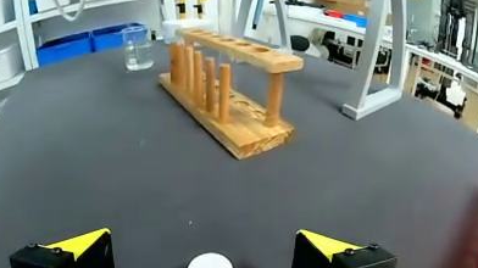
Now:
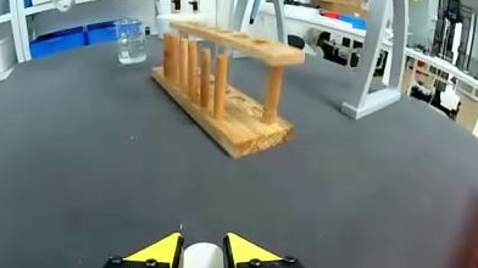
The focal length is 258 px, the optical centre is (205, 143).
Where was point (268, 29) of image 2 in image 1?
[272, 30]
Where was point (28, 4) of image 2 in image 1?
[34, 11]
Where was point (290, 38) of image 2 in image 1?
[295, 39]
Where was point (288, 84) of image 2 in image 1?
[290, 87]
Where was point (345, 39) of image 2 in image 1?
[350, 38]
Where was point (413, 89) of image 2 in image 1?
[419, 86]
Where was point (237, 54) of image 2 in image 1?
[240, 60]
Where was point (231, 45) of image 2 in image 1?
[233, 53]
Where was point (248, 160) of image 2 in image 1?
[251, 161]
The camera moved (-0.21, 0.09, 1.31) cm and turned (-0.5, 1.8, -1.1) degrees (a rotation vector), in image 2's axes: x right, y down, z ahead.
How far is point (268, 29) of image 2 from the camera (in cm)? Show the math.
Match in image 1: (272, 30)
Lens distortion: too large to triangulate
Depth ≈ 281.6 cm
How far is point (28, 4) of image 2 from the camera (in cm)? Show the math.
Match in image 1: (34, 11)
Lens distortion: too large to triangulate
Depth ≈ 130.8 cm
